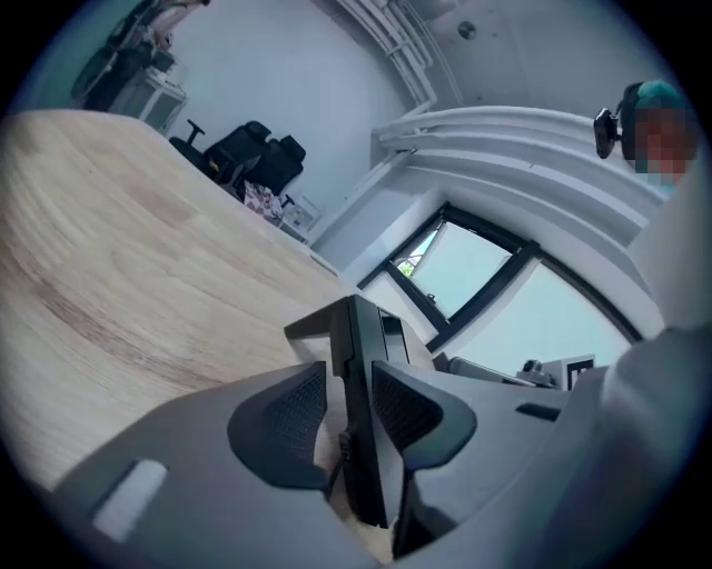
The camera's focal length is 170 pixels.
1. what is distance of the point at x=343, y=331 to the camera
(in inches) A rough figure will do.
It's 5 in away.
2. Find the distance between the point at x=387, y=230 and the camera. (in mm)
Close to 1493 mm.
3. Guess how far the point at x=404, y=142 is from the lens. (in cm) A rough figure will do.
Roughly 152 cm from the viewpoint.
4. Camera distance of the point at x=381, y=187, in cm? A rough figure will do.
Close to 199 cm.
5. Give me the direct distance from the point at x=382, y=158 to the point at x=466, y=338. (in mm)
That's roughly 2440 mm.
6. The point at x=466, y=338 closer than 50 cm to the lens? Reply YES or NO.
NO.
